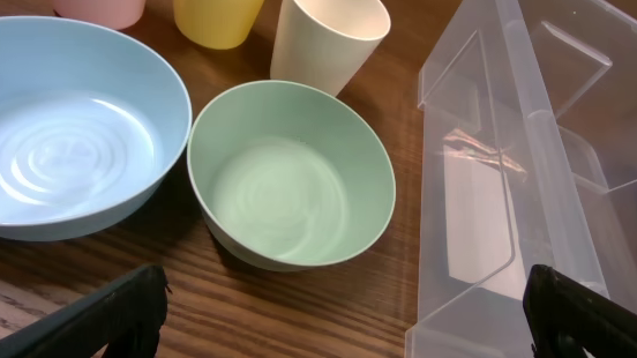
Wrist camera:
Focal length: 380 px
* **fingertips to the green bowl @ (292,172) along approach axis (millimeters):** 150
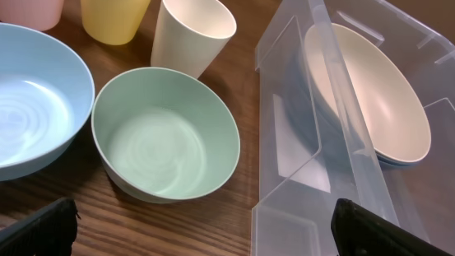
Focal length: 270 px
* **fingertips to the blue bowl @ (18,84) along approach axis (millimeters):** 137
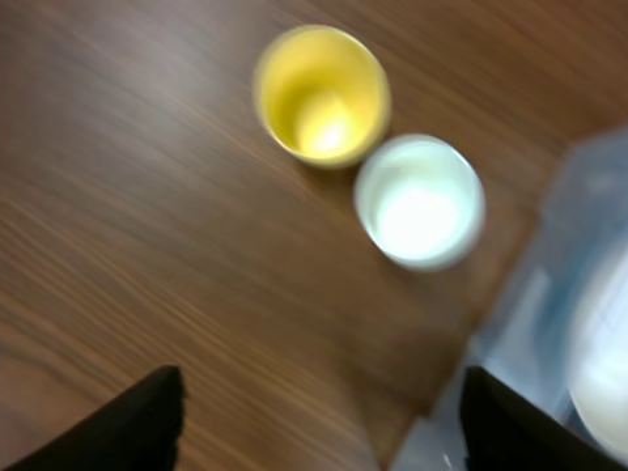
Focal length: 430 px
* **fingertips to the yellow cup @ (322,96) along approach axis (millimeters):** 268
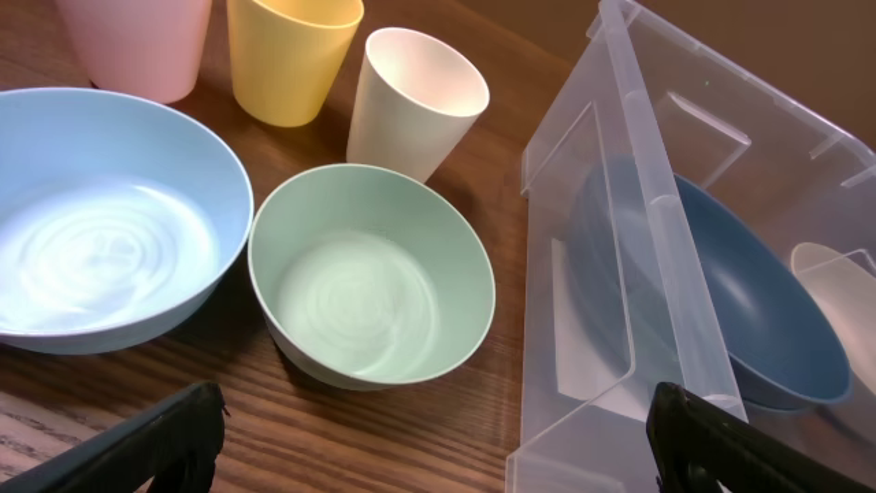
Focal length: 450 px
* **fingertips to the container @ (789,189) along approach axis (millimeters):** 310
